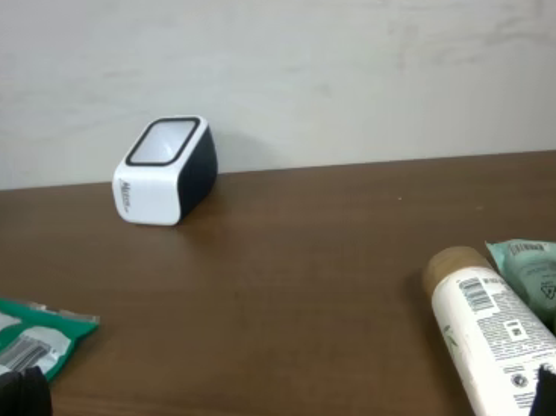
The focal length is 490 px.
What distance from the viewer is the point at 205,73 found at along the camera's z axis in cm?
61.3

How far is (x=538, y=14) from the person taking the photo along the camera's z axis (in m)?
0.524

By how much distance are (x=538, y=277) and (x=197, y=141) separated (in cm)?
38.0

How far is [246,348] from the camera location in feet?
1.177

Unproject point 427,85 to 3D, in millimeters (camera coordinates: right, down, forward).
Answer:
(174, -142, 576)

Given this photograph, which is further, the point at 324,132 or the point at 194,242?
the point at 324,132

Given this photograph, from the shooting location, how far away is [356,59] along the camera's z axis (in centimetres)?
57.5

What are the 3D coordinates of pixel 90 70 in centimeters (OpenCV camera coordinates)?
(-24.2, -17.8, 63.7)

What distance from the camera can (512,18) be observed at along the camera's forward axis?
53.0 cm

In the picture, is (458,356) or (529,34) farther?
(529,34)

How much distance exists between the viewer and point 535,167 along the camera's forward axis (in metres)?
0.551

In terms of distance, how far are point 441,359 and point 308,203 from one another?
26.4cm

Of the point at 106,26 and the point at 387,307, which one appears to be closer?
the point at 387,307

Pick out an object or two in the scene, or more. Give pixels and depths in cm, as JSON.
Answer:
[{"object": "tube", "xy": [508, 354], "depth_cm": 24.9}]

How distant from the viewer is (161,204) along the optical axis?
54.4cm

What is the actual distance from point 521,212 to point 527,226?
0.086 feet

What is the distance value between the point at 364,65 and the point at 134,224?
32.6cm

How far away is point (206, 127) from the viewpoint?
587 mm
